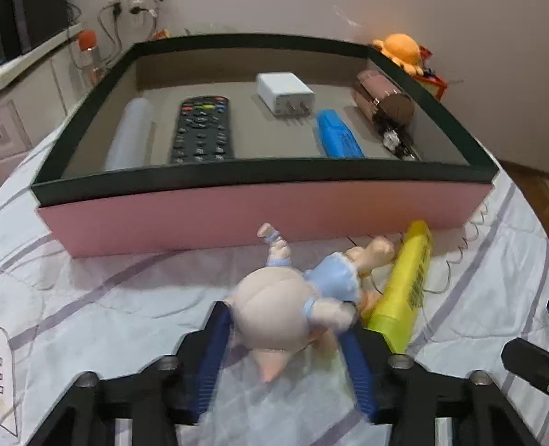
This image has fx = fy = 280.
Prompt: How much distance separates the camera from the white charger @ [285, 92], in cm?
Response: Maybe 22.7 cm.

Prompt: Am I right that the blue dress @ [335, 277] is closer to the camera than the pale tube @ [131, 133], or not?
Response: Yes

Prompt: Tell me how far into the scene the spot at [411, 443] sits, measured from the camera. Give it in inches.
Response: Depth: 1.7 in.

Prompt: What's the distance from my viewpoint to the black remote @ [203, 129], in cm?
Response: 19.6 cm from the camera.

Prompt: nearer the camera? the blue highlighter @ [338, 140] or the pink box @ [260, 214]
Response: The pink box, by the look of it.

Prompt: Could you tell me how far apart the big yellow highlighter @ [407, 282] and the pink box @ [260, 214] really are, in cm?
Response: Looks like 8.3 cm.

